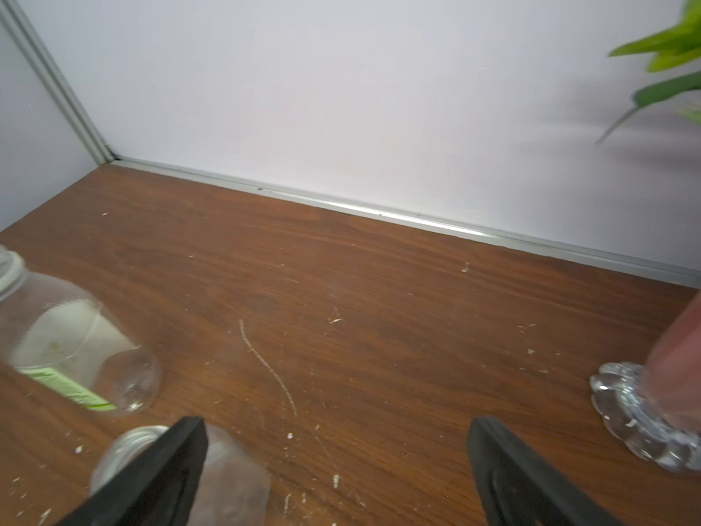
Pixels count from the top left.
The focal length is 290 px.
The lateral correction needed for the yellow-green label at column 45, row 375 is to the left.
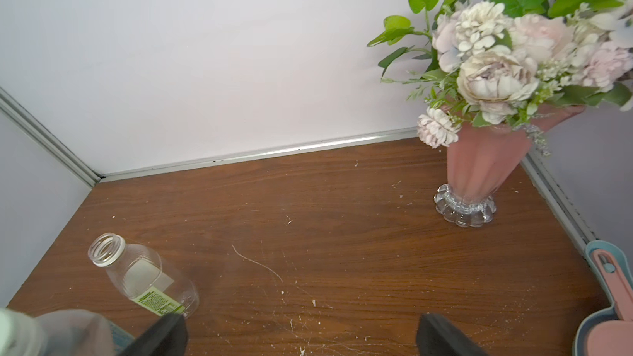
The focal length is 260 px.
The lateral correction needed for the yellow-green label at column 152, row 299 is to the left.
